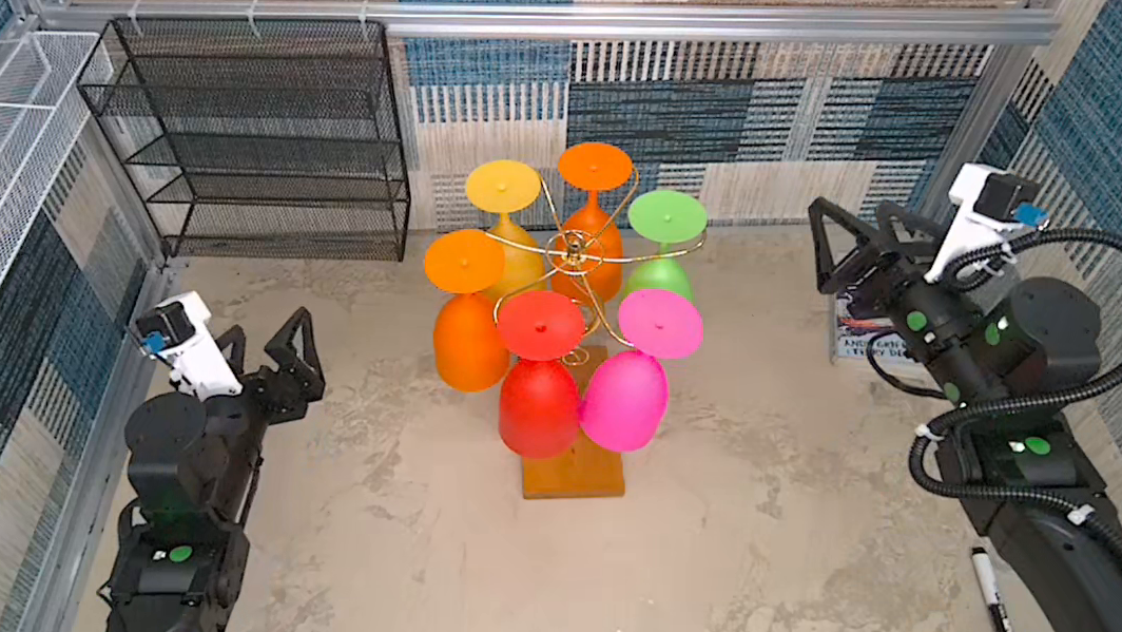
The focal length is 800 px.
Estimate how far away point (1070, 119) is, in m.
0.945
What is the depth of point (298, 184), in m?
1.191
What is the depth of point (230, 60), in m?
1.029
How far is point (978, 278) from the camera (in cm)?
61.0
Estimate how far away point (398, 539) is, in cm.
93.2
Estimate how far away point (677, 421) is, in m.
1.030
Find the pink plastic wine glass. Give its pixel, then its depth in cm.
(623, 412), 78.4 cm
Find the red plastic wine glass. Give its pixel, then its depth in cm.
(539, 406), 75.8 cm
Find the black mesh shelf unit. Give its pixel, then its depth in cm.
(237, 138), 112.6 cm
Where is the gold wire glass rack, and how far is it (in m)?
(576, 473), 0.961 m
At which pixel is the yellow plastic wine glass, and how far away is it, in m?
(504, 187), 0.806 m
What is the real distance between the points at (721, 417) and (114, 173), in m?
0.893
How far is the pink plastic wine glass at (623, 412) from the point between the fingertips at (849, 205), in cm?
28.0
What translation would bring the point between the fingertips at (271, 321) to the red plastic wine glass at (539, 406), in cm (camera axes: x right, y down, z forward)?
25.4, 8.1, -0.2
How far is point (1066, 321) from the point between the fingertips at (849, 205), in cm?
21.2
